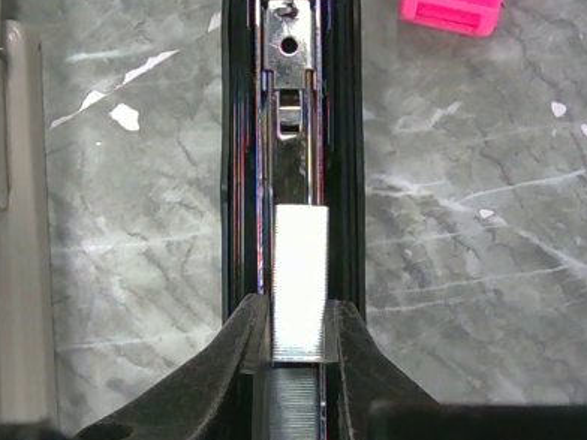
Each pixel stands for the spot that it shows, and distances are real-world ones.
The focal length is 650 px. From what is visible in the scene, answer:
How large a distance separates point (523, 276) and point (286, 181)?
7.6cm

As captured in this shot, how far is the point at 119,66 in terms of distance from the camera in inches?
7.31

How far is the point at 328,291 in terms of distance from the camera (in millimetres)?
156

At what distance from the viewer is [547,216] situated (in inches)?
7.12

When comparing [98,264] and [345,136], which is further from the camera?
[98,264]

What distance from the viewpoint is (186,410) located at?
84 millimetres

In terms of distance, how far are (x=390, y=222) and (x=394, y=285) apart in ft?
0.059

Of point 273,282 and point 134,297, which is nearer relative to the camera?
point 273,282

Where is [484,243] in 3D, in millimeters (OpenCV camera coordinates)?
(54, 7, 182)

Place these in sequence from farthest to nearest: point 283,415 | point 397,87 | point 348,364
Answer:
point 397,87
point 283,415
point 348,364

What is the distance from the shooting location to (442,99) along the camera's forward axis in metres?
0.181

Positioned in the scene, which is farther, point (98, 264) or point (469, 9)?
point (98, 264)

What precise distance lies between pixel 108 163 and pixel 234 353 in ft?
0.325

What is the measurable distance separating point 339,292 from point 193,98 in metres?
0.070

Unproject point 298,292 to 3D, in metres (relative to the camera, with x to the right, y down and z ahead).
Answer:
(0.001, 0.017, 0.147)

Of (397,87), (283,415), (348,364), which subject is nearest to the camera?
(348,364)

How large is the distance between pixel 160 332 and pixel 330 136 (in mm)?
78

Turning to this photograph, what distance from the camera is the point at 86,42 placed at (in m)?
0.186

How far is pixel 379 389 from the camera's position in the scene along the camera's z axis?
3.53 inches

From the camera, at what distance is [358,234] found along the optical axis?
0.556ft

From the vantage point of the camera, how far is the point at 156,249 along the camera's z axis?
0.619ft

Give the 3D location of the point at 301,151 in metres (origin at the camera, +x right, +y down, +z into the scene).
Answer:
(0.002, -0.016, 0.156)
